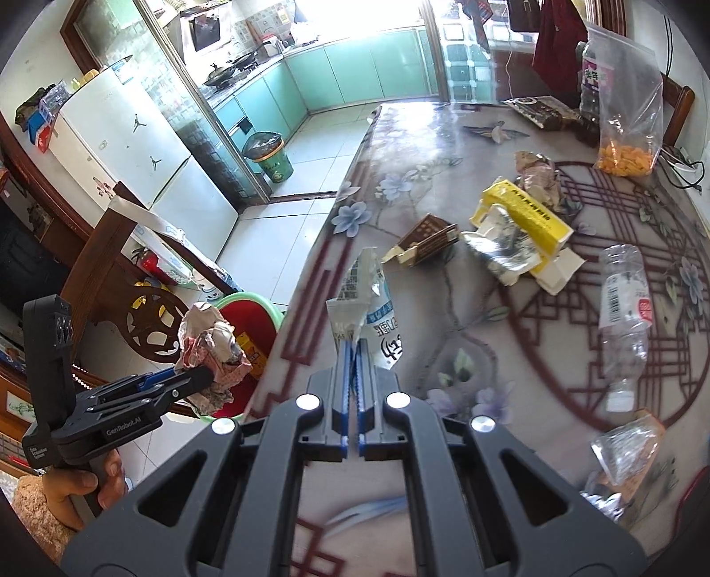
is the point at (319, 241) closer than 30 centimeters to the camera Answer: No.
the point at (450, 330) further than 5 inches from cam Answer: Yes.
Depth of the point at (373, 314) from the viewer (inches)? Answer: Close to 5.0 inches.
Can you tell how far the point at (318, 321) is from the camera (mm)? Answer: The camera is 316 millimeters from the point at (318, 321).
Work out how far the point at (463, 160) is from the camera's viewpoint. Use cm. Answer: Approximately 39.2 centimeters.
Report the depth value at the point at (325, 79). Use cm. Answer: Around 210.9 centimeters.
